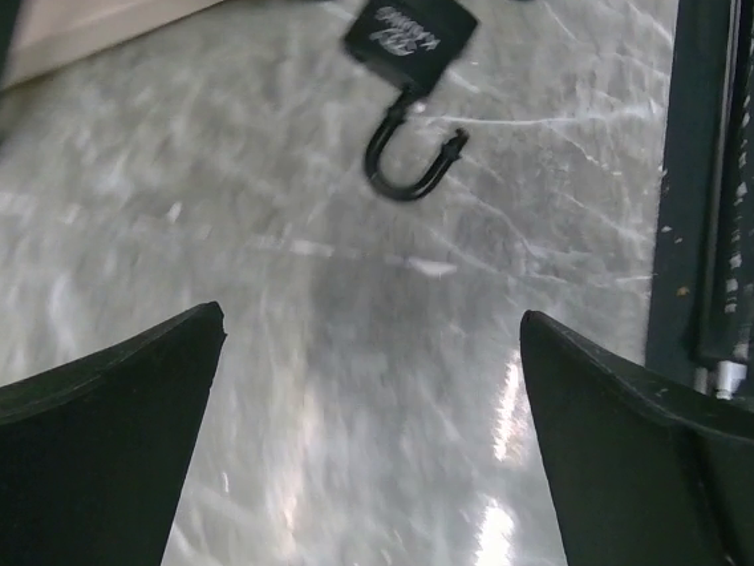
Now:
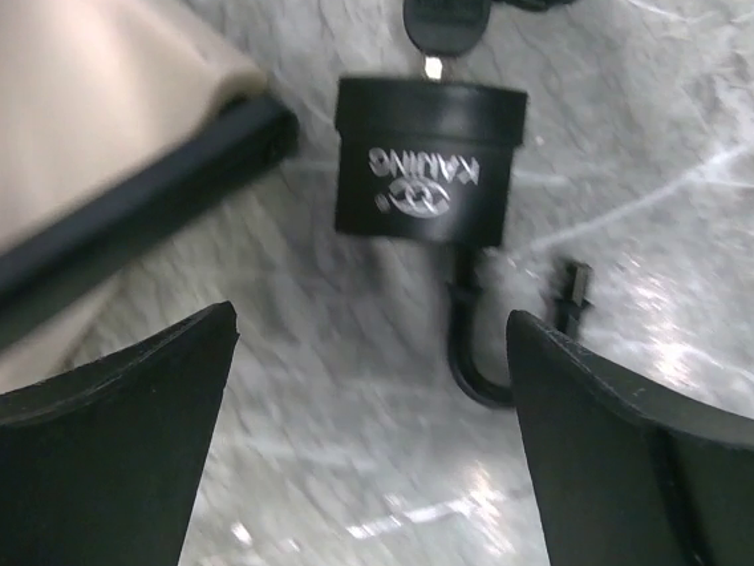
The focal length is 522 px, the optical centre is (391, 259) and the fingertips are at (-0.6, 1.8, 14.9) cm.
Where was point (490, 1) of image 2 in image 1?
out of view
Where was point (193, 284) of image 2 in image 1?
[225, 46]
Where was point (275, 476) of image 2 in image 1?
[216, 184]
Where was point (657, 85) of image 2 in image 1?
[548, 66]
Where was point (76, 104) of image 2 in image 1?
out of view
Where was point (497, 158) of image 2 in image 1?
[449, 45]
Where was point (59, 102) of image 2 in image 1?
out of view
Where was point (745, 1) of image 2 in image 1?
[608, 47]
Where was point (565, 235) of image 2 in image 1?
[464, 120]
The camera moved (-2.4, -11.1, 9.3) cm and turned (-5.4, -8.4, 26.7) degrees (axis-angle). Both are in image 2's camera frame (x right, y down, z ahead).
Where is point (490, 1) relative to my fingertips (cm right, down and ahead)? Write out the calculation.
In image 1: out of view, so can't triangulate
Estimated depth ≈ 15.4 cm
Right of the camera = (x - centre x) * depth / focal length = (490 - 391) * 15.4 / 522 = 2.9 cm
Down from the camera = (y - centre y) * depth / focal length = (1 - 259) * 15.4 / 522 = -7.6 cm
Offset = (right, down, depth) - fingertips = (2.9, -7.6, 15.4) - (-0.6, 1.8, 14.9) = (3.5, -9.4, 0.5) cm
Between the fingers? no
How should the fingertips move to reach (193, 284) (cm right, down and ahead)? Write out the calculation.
In image 1: (225, 46)
Lens distortion: small
Corrected for the turn = (225, 46) rotated by (5.4, 8.4, -26.7) degrees = (212, 80)
Parallax in y = 80 - 284 = -204 px
Pixels from centre = 80 - 259 = -179 px
Depth = (focal length * move down - pixels from centre * move ahead) / parallax = (522 * (-11.1) - (-179) * 9.3) / (-204) = (-5794.2 - (-1664.7)) / (-204) = -4129.5 / (-204) = 20.2 cm
Right of the camera = (x - centre x) * depth / focal length = (193 - 391) * 20.2 / 522 = -7.7 cm
Down from the camera = (y - centre y) * depth / focal length = (284 - 259) * 20.2 / 522 = 1.0 cm
Offset = (right, down, depth) - fingertips = (-7.7, 1.0, 20.2) - (-0.6, 1.8, 14.9) = (-7.1, -0.8, 5.3) cm
Between the fingers? no
